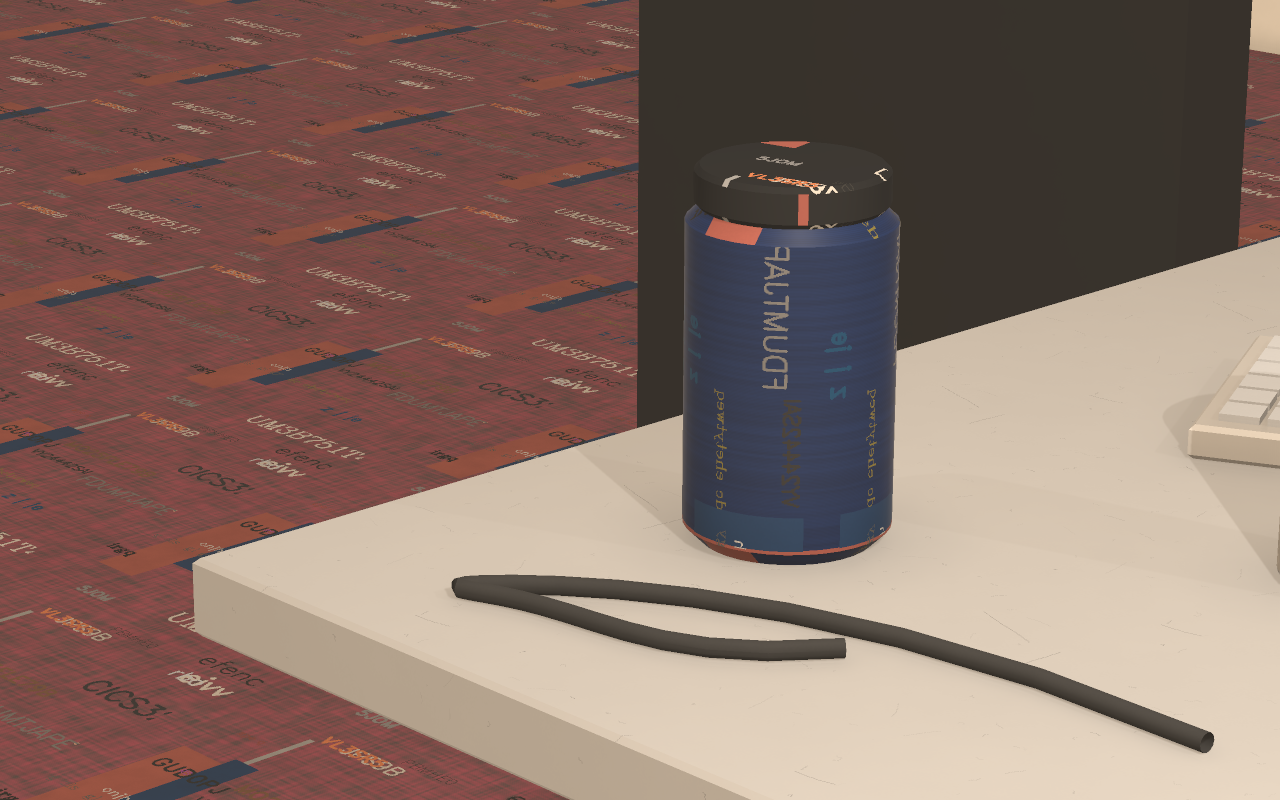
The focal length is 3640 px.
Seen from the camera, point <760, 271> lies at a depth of 1.26 metres.
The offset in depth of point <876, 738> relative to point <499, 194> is -3.37 metres.
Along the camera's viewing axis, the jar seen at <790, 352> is 1.26 metres out.
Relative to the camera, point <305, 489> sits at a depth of 3.46 metres.
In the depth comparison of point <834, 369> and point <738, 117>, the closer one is point <834, 369>.
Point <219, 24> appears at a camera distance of 5.45 metres.
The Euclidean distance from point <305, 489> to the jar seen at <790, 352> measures 2.23 metres.
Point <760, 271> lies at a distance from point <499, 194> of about 3.27 metres.
